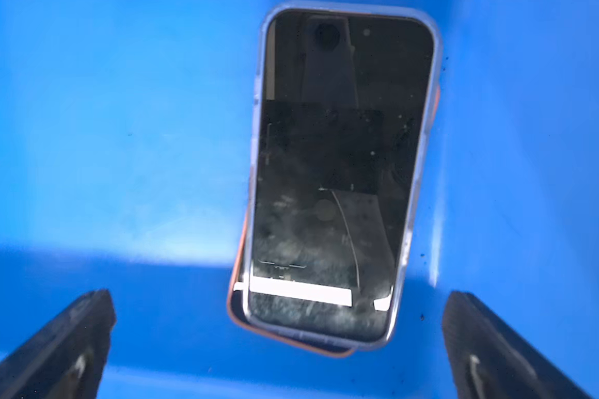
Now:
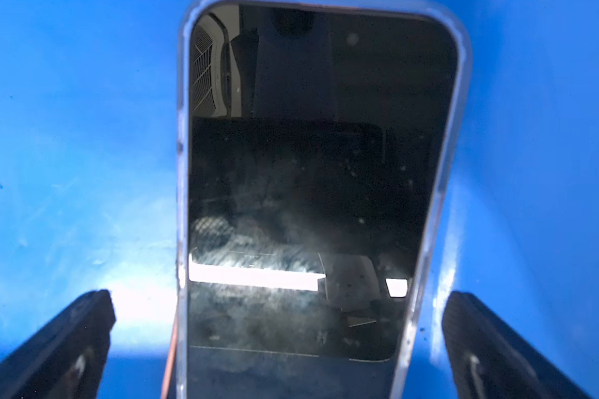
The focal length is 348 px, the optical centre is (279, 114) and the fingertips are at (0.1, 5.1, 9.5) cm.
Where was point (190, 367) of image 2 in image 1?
[253, 259]
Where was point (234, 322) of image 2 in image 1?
[285, 226]
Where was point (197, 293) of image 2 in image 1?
[261, 204]
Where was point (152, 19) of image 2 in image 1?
[238, 29]
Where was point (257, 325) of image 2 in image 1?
[300, 229]
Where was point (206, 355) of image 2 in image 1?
[265, 250]
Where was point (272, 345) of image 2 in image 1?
[310, 244]
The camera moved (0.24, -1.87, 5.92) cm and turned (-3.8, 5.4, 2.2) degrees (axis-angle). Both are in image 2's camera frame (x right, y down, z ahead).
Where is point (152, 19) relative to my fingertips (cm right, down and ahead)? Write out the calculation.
Match in image 1: (238, 29)
Lens distortion: small
Without the rotation = (238, 29) rotated by (3.8, -5.4, -2.2) degrees = (199, 5)
Parallax in x = 199 - 152 = 47 px
Pixels from centre = 199 - 279 = -80 px
Depth = (focal length · move right - pixels from centre · move ahead) / parallax = (348 · 0.24 - (-80) · 5.92) / 47 = (83.52 - (-473.6)) / 47 = 557.12 / 47 = 11.9 cm
Right of the camera ≈ -4.4 cm
Down from the camera ≈ -3.0 cm
From the fingertips = (right, down, depth) - fingertips = (-4.4, -3.0, 11.9) - (0.1, 5.1, 9.5) = (-4.5, -8.1, 2.4) cm
Would the fingertips close on that exact spot? no
